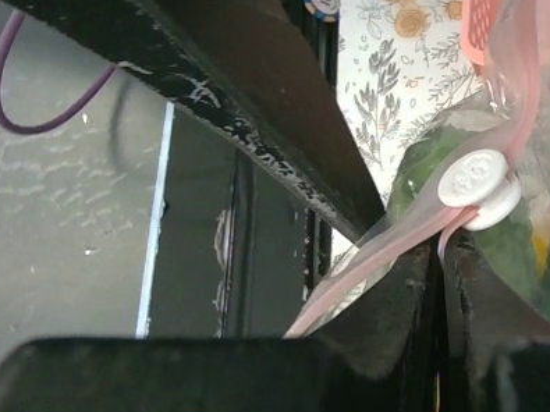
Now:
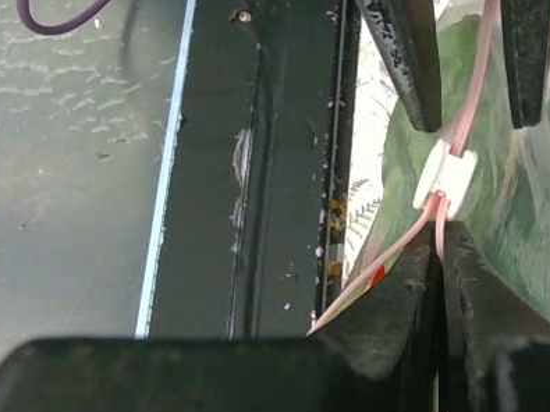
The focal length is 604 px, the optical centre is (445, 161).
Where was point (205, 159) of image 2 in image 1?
[188, 244]
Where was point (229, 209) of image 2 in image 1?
[212, 294]
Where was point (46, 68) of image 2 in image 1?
[39, 167]
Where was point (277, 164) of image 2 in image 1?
[259, 243]
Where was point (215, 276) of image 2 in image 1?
hidden
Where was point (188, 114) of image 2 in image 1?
[171, 200]
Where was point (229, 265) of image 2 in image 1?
hidden
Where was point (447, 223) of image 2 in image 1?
moved
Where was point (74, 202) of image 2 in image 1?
[64, 298]
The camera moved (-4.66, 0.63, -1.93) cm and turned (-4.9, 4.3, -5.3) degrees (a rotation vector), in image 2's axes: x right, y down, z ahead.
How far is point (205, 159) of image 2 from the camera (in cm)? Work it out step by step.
Match in image 1: (188, 244)
Lens distortion: small
Without the rotation = (188, 244) rotated by (4.9, -4.3, 5.3) degrees = (130, 167)
Disparity in x = 130 − 205 = -75 px
Pixels from centre = 130 − 445 = -315 px
Depth = (focal length × move right − pixels from centre × move ahead) ÷ disparity = (604 × (-4.66) − (-315) × (-1.93)) ÷ (-75) = (-2814.64 − 607.95) ÷ (-75) = -3422.59 ÷ (-75) = 45.6 cm
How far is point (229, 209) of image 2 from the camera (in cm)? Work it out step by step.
Match in image 1: (212, 294)
Lens distortion: small
Without the rotation = (212, 294) rotated by (4.9, -4.3, 5.3) degrees = (153, 220)
Disparity in x = 153 − 229 = -76 px
Pixels from centre = 153 − 445 = -292 px
Depth = (focal length × move right − pixels from centre × move ahead) ÷ disparity = (604 × (-4.66) − (-292) × (-1.93)) ÷ (-76) = (-2814.64 − 563.56) ÷ (-76) = -3378.2 ÷ (-76) = 44.4 cm
